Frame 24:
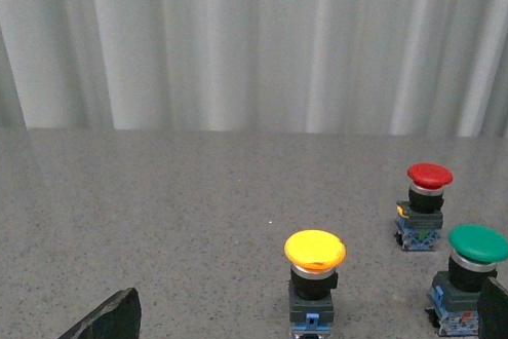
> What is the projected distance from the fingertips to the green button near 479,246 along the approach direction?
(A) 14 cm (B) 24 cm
(A)
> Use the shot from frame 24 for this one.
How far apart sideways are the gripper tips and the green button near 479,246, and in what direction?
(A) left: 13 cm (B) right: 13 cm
(B)
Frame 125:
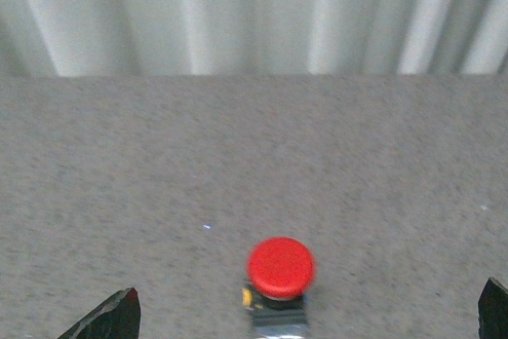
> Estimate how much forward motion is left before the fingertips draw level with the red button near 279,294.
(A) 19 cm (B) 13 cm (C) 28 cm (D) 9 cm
(D)
